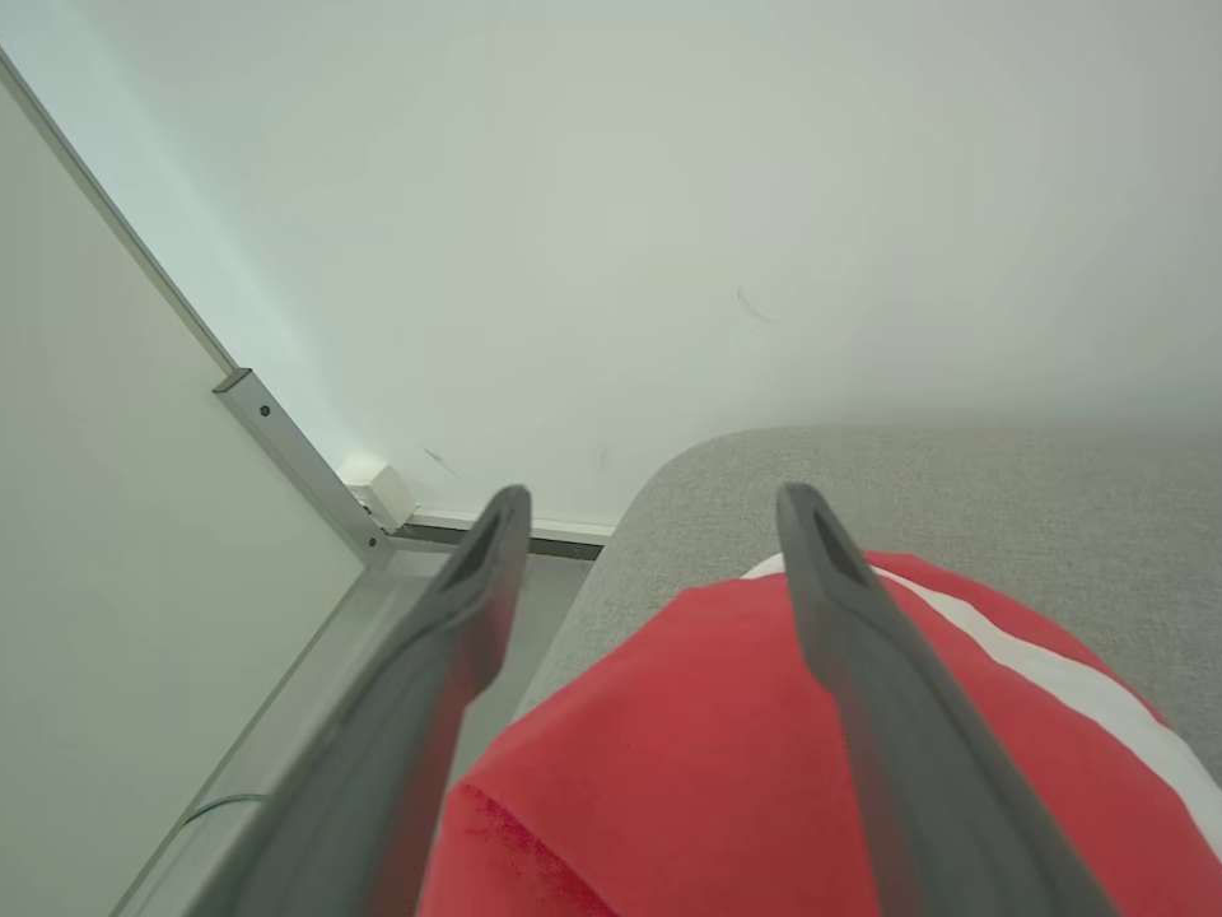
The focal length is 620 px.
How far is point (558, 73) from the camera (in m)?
0.441
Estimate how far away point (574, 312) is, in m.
0.570
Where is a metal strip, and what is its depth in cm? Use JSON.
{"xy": [243, 392], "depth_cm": 67.9}
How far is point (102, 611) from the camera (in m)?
0.577
